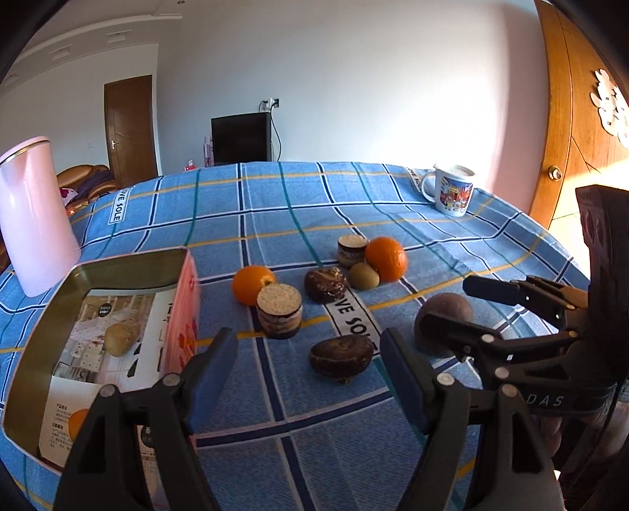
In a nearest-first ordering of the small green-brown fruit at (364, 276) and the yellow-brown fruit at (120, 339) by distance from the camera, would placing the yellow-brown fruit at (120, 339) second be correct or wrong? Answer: wrong
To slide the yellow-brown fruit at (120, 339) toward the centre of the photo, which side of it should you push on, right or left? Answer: left
